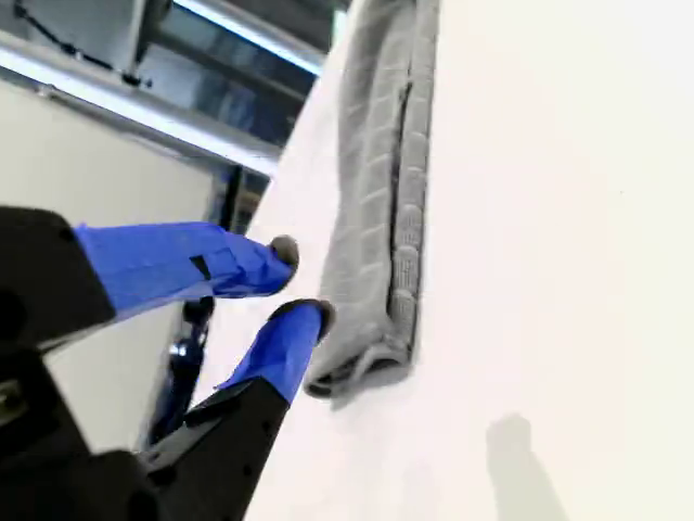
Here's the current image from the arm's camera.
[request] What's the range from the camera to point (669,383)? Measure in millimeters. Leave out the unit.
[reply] 133
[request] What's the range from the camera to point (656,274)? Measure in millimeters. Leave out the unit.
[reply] 147
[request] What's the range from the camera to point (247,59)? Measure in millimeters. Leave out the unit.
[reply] 2258
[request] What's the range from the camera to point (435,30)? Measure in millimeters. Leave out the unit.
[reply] 371
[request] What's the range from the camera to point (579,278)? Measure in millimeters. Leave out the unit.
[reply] 172
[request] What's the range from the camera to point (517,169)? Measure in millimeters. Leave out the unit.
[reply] 226
